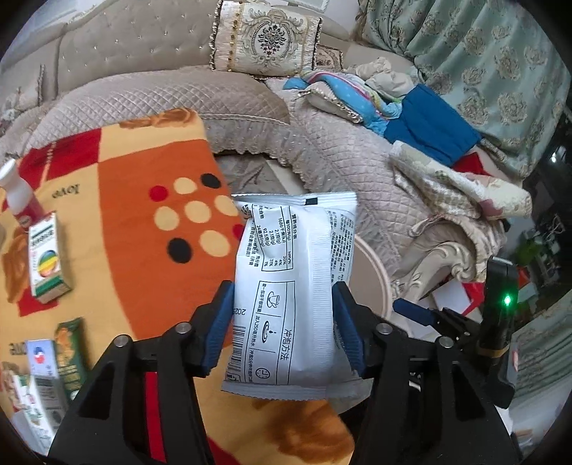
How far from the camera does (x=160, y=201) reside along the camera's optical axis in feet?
0.836

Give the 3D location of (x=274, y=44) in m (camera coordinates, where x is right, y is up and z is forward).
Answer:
(-0.052, 1.151, 0.973)

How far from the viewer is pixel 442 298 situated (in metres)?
0.697

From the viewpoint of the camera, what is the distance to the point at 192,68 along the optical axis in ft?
3.136

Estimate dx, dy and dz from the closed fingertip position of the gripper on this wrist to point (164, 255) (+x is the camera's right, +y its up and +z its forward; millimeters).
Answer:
(-129, 11, 85)

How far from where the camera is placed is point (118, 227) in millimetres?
215

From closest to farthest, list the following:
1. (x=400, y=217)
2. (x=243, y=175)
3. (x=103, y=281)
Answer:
(x=103, y=281), (x=400, y=217), (x=243, y=175)

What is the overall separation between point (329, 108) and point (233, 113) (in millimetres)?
435

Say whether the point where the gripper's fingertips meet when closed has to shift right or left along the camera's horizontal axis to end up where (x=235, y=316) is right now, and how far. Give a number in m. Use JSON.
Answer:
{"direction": "left", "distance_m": 0.026}

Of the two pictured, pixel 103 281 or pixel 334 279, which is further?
pixel 103 281

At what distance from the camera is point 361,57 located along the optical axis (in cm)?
127.3

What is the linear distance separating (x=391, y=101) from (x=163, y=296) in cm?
126.7

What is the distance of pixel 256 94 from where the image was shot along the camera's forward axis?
90.1 cm

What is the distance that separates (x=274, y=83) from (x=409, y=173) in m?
1.030

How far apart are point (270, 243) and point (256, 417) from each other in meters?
0.160

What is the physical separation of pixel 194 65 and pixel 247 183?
884mm

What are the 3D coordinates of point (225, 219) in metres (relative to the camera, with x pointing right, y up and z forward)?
(-0.072, 0.018, 0.267)

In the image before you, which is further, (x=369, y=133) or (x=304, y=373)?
(x=369, y=133)

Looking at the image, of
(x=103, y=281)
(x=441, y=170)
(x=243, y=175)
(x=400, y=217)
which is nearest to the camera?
(x=103, y=281)

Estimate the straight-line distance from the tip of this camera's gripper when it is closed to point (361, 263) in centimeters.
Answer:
32.3

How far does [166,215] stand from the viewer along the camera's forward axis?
245 mm

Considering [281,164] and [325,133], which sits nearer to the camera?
[325,133]

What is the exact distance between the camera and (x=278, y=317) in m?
0.110

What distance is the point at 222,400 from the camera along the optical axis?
5.84 inches

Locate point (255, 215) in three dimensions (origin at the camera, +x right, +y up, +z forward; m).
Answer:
(-0.016, 0.011, 0.131)

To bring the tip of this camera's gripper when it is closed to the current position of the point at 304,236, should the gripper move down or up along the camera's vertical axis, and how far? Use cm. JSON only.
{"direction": "up", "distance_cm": 3.3}

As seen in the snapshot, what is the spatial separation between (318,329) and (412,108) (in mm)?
1192
